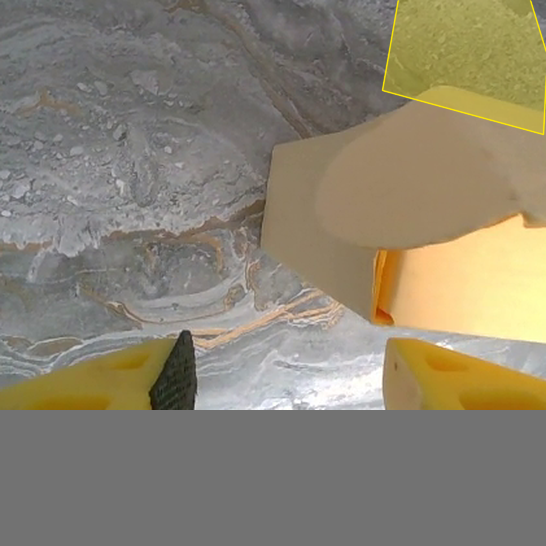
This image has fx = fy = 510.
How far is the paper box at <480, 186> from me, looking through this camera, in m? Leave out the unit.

0.081

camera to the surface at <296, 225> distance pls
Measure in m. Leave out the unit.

0.159

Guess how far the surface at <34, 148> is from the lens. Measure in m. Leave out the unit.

0.176

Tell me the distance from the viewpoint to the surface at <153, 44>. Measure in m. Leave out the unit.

0.183

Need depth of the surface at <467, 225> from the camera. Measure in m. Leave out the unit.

0.079

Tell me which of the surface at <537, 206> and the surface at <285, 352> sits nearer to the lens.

surface at <537, 206>

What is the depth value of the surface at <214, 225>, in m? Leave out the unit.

0.193

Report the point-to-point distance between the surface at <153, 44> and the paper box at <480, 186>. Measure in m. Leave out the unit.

0.139

